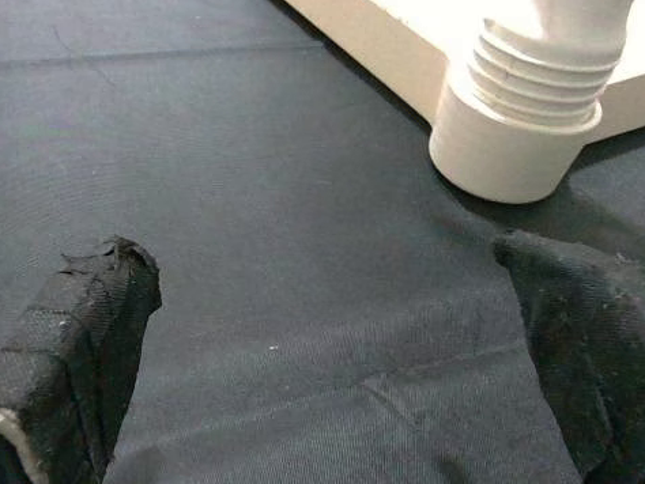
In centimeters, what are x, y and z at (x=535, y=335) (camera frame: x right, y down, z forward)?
(3.6, 1.6, 9.6)

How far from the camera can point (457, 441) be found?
14.6 cm

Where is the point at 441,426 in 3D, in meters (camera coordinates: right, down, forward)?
(0.031, 0.048, 0.149)

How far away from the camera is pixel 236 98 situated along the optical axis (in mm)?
261

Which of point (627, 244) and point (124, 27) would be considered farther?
point (124, 27)

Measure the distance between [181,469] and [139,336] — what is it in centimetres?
5.7

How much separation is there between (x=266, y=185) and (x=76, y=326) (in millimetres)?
148

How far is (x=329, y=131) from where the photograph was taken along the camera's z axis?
24.8 centimetres

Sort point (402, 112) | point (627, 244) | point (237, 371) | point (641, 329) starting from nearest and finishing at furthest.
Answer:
point (641, 329) < point (237, 371) < point (627, 244) < point (402, 112)

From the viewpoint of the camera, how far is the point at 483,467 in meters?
0.142

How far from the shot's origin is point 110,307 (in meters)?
0.078

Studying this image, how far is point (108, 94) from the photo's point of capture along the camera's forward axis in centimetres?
25.1

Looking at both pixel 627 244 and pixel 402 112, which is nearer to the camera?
pixel 627 244

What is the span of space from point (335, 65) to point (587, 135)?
140 mm

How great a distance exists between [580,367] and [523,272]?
20 mm

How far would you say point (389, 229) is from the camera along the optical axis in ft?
0.669

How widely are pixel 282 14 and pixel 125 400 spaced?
0.305 metres

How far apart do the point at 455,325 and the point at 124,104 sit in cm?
17.5

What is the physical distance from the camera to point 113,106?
0.800ft

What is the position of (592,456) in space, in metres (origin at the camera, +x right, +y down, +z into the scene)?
(0.037, 0.030, 0.080)

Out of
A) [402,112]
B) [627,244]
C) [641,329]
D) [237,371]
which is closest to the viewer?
[641,329]

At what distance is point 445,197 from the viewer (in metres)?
0.222

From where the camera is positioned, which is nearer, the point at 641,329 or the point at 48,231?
the point at 641,329
